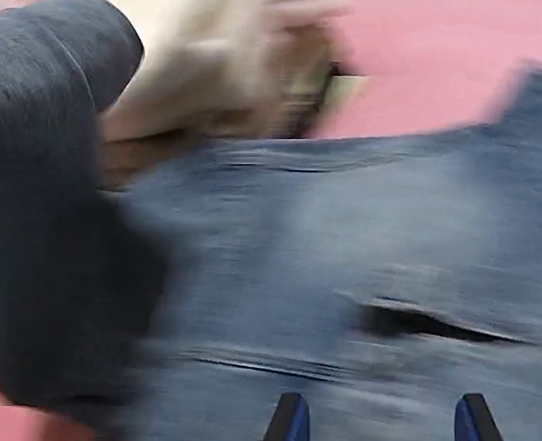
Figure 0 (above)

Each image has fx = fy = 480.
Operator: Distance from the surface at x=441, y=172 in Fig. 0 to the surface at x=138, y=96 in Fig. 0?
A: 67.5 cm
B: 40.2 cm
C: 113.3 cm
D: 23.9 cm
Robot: D
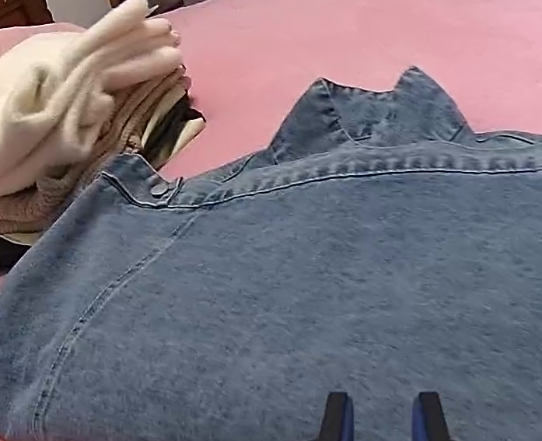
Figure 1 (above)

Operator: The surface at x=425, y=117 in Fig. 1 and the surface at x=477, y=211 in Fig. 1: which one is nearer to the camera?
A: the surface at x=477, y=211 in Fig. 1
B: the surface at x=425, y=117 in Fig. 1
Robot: A
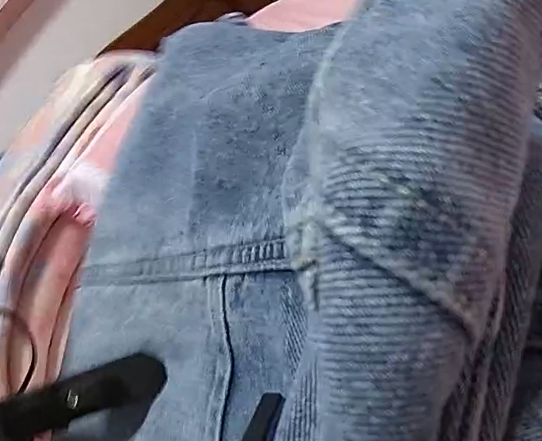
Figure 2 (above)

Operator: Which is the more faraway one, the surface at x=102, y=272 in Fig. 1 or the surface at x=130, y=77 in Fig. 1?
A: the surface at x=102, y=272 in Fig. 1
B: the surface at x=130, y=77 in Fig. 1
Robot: B
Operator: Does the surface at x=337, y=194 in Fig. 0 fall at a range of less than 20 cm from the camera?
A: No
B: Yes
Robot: A
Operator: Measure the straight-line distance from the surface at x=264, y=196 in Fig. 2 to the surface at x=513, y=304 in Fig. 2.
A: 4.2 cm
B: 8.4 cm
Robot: B
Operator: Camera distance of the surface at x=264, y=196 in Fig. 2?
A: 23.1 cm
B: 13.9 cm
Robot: B
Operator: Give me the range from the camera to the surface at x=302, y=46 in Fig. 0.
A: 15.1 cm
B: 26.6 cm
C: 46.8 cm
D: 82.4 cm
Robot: C
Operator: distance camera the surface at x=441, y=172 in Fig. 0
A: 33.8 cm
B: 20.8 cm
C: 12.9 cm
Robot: A
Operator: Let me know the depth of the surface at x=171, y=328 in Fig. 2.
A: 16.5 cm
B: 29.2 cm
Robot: A
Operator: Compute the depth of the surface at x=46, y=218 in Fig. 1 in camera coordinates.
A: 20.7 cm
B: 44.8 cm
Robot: B
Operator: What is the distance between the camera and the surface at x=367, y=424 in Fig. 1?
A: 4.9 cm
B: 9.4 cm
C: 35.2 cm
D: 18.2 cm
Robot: D
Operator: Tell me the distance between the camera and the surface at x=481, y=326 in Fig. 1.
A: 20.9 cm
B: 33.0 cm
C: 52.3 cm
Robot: A
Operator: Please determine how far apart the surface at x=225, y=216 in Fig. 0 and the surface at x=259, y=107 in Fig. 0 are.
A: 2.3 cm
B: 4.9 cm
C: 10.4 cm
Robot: C
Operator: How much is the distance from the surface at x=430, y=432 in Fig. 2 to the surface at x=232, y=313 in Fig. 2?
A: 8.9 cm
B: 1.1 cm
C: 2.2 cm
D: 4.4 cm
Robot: A
